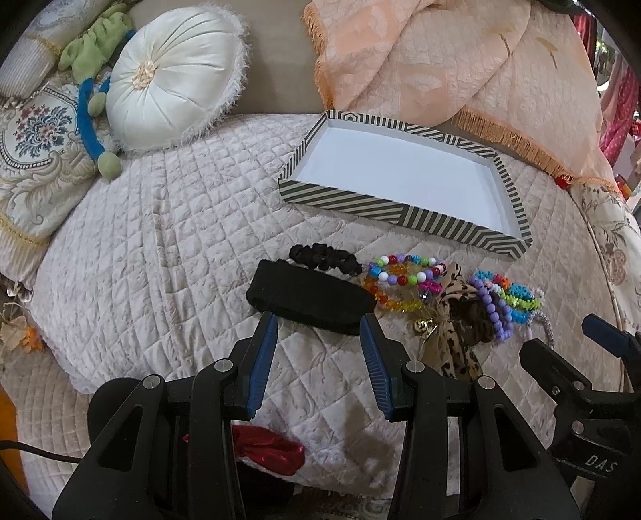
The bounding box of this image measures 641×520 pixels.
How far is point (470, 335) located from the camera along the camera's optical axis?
18.2 cm

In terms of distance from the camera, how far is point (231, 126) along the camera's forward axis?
451mm

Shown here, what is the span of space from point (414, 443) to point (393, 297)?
0.582ft

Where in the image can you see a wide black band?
[309,298]

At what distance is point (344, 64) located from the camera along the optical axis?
1.164ft

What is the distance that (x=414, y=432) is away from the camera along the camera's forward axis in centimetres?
5.0

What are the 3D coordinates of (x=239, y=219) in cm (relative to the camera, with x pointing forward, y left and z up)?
(29.1, 9.5, 5.4)

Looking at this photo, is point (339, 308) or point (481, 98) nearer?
point (339, 308)

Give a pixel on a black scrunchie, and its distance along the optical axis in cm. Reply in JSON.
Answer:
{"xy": [325, 258], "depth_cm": 23.4}

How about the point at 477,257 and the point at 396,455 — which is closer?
the point at 396,455

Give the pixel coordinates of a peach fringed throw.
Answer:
[440, 59]

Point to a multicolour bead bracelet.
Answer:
[405, 272]

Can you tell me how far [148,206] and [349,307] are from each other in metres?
0.33

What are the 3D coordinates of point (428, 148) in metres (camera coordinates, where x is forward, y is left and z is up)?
(0.379, -0.200, 0.205)

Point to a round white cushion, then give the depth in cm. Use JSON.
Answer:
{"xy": [172, 75], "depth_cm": 31.5}

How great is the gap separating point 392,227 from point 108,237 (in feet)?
1.36

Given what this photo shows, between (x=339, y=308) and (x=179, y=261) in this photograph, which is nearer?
(x=339, y=308)

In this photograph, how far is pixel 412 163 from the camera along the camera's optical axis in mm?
348

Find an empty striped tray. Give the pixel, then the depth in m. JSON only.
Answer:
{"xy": [400, 212], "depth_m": 0.258}

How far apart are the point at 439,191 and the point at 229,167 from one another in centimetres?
32.3

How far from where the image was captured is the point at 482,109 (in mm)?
343

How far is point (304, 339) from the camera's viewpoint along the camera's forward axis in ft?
0.67

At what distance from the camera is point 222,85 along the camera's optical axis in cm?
36.1
